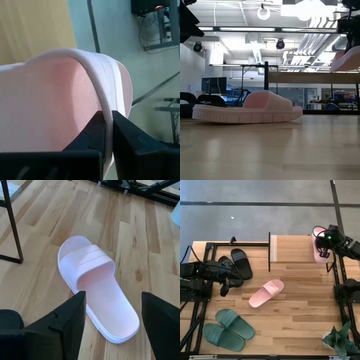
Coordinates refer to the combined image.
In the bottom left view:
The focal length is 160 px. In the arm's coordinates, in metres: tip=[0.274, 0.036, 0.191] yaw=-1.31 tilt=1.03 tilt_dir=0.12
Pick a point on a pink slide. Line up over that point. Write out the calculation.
Pink slide: at (98, 287)
Spot straight below the gripper: (80, 357)
Gap right in the picture ≈ 0.025 m
Gap up in the picture ≈ 0.133 m
Picture right, in the arm's axes = (cos(yaw), sin(yaw)) = (cos(-1.31), sin(-1.31)) = (0.258, -0.966)
Picture up, in the arm's axes = (-sin(yaw), cos(yaw)) = (0.966, 0.258)
Move = gap right × picture right + gap up × picture up = 0.025 × (0.258, -0.966) + 0.133 × (0.966, 0.258) = (0.135, 0.010) m
Goal = tip + move = (0.274, 0.036) + (0.135, 0.010) = (0.409, 0.046) m
Distance to move = √(0.135² + 0.010²) = 0.135 m
Lined up before moving (within 0.02 m)? 0.135 ≥ 0.02, so no
